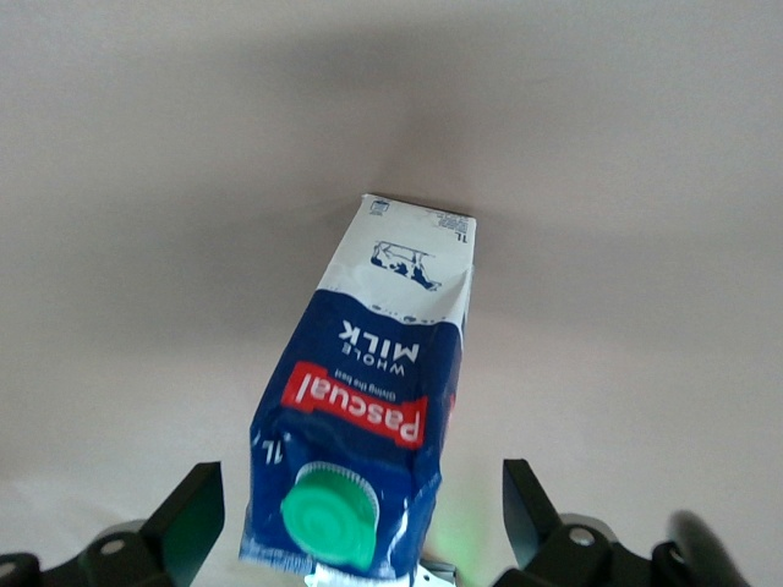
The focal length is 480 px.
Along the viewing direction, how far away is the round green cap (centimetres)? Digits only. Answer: 15.6
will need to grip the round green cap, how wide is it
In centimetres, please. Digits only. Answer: 3.3
